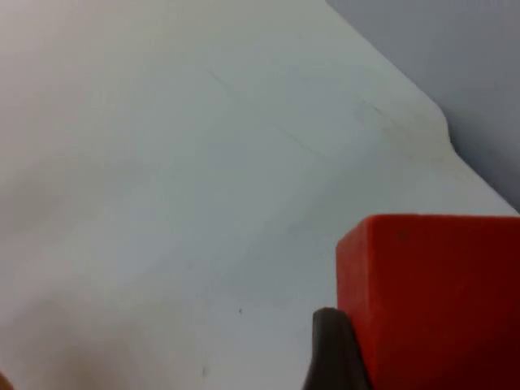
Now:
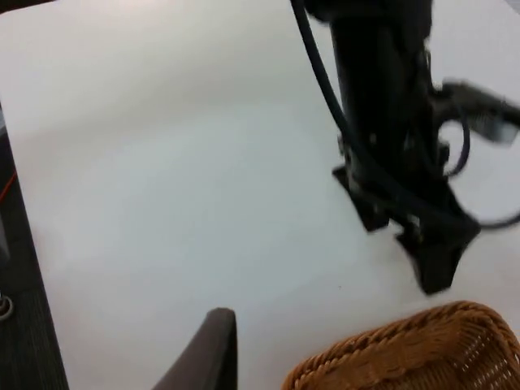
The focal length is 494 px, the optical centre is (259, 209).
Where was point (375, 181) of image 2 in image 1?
moved
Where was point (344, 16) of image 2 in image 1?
moved
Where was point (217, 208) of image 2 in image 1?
out of view
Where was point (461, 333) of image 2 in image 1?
out of view
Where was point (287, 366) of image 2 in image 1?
out of view
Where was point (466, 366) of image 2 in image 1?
out of view
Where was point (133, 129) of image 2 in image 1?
out of view
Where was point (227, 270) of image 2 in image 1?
out of view
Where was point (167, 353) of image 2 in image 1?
out of view
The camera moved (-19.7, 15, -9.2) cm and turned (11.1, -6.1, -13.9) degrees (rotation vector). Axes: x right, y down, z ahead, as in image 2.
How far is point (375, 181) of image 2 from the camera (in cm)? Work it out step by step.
In image 1: it moved, so can't triangulate
Estimated depth ≈ 33.9 cm
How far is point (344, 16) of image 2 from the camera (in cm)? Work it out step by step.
In image 1: it moved, so can't triangulate
Estimated depth ≈ 28.5 cm
